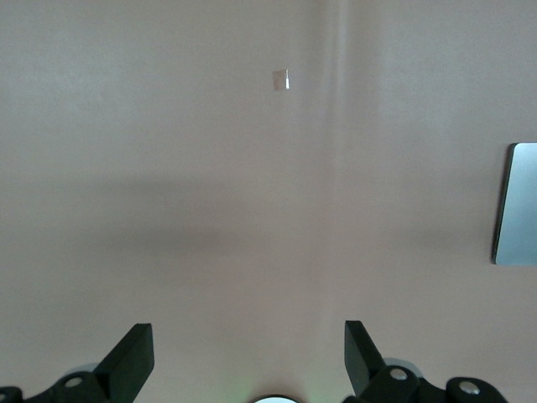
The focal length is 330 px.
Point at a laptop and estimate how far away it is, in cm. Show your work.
Position in the image: (516, 204)
Edge pixels: (514, 143), (514, 265)
Size in pixels = 265 - 143 = 122 px
Real size ~ 21.2 cm
Depth = focal length * real size / size in pixels = 330 * 21.2 / 122 = 57.3 cm
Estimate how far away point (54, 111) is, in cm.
52.8
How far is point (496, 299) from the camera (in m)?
0.586
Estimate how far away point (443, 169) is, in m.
0.532
